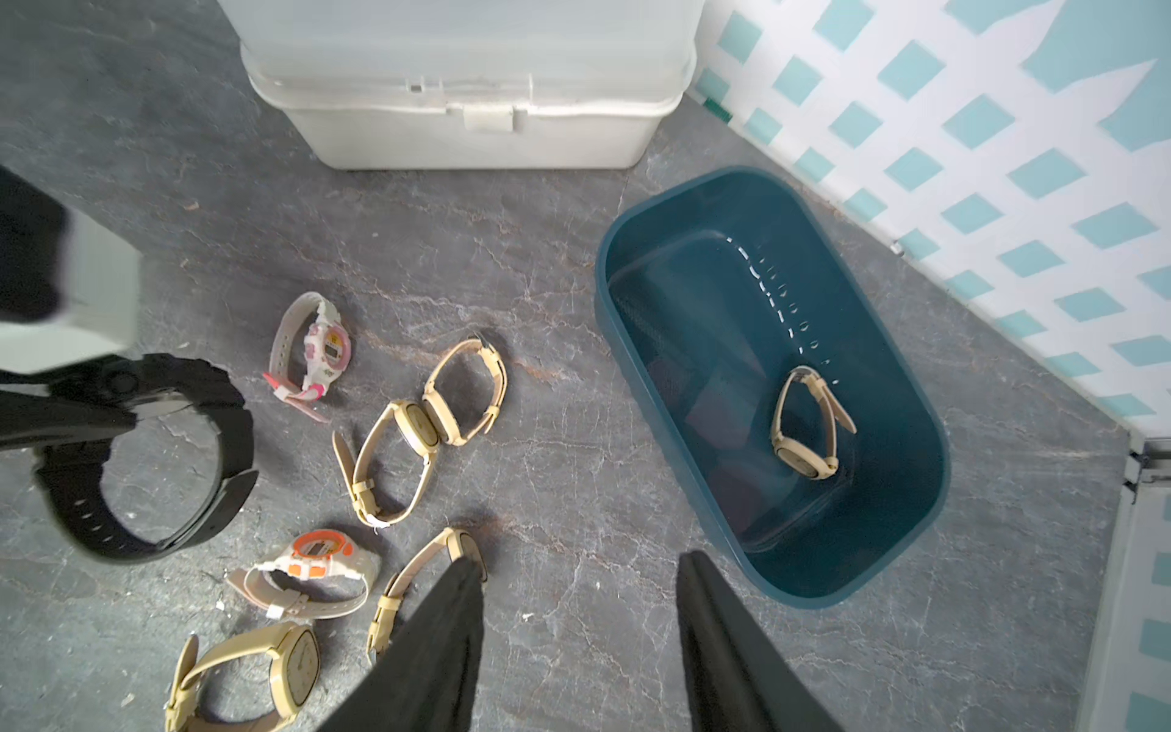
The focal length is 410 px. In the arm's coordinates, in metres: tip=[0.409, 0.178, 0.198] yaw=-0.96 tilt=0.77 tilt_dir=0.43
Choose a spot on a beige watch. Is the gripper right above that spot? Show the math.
Beige watch: at (286, 642)
Spot straight below the gripper: (529, 521)
Gap right in the image ≈ -0.125 m
Gap up in the image ≈ -0.053 m
Image right, in the arm's axes = (cos(yaw), sin(yaw)) = (cos(-0.96), sin(-0.96)) = (0.574, -0.819)
Image up, in the arm's axes = (-sin(yaw), cos(yaw)) = (0.819, 0.574)
Move = gap right * image right + gap up * image up = -0.125 * (0.574, -0.819) + (-0.053) * (0.819, 0.574) = (-0.115, 0.072) m
Goal = tip + move = (0.409, 0.178) + (-0.115, 0.072) = (0.294, 0.250) m
Distance to move = sqrt((-0.115)^2 + 0.072^2) = 0.136 m
Lined up (within 0.02 m)? 0.136 >= 0.02, so no
